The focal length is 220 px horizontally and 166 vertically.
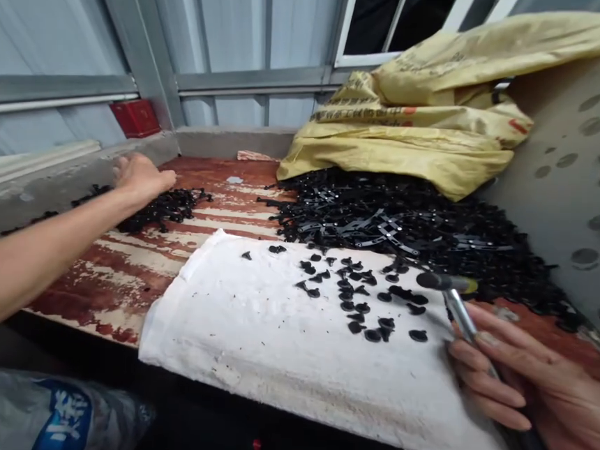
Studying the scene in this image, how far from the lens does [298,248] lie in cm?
36.9

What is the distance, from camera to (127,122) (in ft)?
2.078

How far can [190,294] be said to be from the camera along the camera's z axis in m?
0.259

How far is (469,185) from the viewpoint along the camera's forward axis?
529 millimetres

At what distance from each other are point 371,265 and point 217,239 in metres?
0.248

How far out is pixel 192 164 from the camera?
764 millimetres

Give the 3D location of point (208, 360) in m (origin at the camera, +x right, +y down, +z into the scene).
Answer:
(-0.096, 0.193, 0.202)

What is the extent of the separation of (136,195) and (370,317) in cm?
33.2

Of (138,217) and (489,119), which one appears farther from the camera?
(489,119)

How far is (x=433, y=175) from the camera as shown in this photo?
483mm

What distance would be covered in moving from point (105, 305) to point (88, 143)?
0.632m

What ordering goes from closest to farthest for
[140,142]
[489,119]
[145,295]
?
1. [145,295]
2. [489,119]
3. [140,142]

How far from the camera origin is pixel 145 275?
0.294m

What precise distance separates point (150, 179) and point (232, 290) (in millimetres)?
219

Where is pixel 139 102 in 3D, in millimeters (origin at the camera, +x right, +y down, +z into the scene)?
(-538, -553, 662)

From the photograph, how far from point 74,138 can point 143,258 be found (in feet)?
1.980

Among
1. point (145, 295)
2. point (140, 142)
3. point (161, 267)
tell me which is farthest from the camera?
point (140, 142)

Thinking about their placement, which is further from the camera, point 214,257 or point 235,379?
point 214,257

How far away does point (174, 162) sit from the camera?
0.774 metres

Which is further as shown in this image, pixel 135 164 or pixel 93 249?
pixel 93 249

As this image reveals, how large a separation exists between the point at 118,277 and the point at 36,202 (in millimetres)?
336

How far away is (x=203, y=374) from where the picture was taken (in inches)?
7.66

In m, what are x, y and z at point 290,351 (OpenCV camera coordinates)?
(-0.010, 0.179, 0.223)
